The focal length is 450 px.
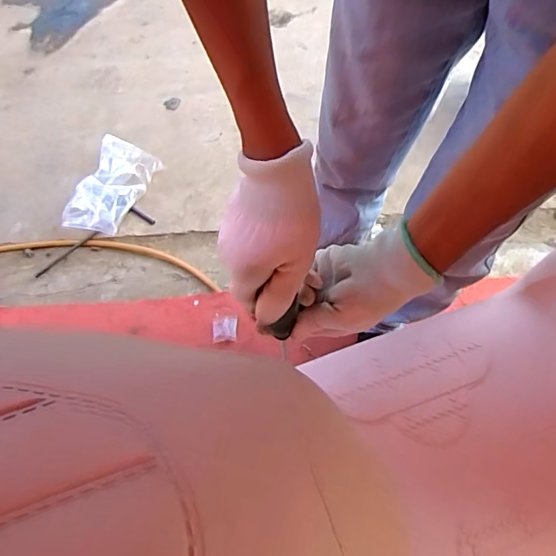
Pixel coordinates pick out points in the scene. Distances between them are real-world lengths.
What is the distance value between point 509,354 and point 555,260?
137 millimetres

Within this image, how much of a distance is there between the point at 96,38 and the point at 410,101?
1554 millimetres

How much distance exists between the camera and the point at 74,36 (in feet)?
5.563

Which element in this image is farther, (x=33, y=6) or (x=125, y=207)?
(x=33, y=6)

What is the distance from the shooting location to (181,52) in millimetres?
1661

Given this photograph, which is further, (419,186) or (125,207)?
(125,207)

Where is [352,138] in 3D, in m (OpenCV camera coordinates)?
(0.096, -0.181, 0.577)

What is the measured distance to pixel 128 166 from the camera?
49.77 inches

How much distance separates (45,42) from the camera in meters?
1.661

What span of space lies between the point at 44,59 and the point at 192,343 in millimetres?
1296

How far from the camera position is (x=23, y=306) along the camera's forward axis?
3.562ft

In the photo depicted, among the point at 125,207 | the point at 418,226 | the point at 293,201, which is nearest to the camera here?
the point at 293,201

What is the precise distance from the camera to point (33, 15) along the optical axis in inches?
68.64

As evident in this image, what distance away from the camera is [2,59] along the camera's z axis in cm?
159.3

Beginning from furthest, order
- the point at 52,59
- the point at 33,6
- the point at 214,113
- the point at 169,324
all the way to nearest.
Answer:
the point at 33,6
the point at 52,59
the point at 214,113
the point at 169,324

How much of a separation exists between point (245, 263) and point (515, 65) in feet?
0.954

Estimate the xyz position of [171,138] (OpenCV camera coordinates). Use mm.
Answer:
(-324, -425, 1365)

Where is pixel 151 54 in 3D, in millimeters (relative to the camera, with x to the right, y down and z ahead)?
(-470, -827, 1655)

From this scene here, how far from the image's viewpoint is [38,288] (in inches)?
44.18

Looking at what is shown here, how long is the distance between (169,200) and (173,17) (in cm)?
110.9

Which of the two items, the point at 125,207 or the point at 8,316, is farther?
the point at 125,207

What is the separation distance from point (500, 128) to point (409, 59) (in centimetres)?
21.5

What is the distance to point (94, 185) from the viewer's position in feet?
3.986
